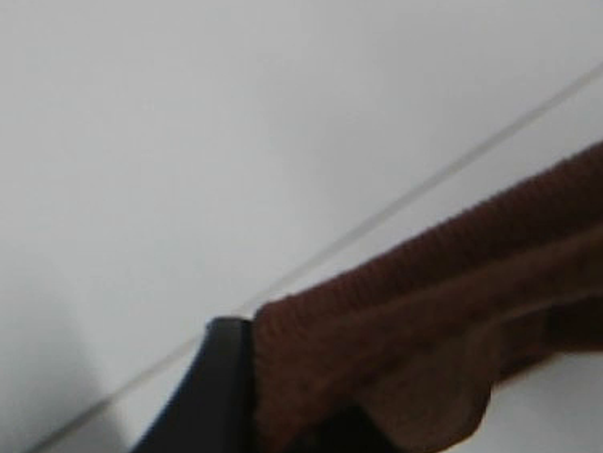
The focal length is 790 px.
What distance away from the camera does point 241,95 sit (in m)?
0.526

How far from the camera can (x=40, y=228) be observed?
21.25 inches

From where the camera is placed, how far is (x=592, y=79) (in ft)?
1.527

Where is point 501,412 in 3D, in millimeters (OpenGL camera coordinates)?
(107, -99, -447)

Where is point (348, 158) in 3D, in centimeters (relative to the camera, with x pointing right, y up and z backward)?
(2.9, 4.2, -48.7)

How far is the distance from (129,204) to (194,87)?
9.3cm

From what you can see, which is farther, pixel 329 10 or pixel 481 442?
pixel 329 10

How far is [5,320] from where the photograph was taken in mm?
523

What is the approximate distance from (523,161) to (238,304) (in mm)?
185

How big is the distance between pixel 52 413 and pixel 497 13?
14.47 inches

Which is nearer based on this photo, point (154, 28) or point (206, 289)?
point (206, 289)

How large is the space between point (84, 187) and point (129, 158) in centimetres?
3.8

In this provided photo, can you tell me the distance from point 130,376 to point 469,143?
0.245m

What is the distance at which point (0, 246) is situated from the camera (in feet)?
1.788

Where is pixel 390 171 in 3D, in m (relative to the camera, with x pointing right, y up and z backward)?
(0.053, 0.033, -0.476)

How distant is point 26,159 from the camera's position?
566 millimetres

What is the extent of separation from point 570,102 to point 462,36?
0.250 feet

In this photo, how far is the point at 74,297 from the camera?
1.680ft

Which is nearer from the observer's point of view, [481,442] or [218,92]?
[481,442]

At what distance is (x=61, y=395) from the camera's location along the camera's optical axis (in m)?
0.491

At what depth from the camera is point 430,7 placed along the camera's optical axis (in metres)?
0.506
